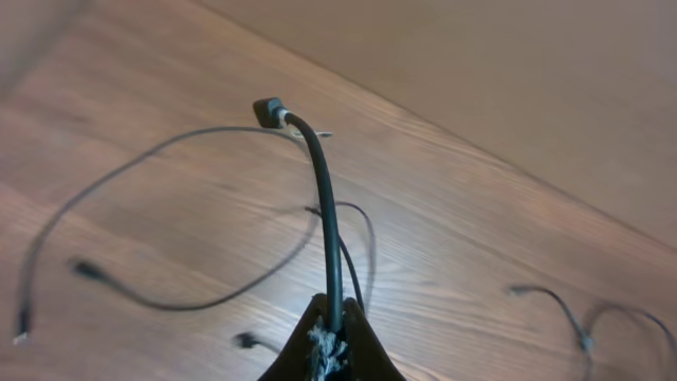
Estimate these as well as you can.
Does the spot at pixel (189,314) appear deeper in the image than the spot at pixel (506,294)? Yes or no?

No.

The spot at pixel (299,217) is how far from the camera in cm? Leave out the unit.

50.7

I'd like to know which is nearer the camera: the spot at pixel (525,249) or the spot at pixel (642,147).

spot at pixel (642,147)

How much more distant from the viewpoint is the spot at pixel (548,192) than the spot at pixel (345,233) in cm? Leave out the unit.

11.8

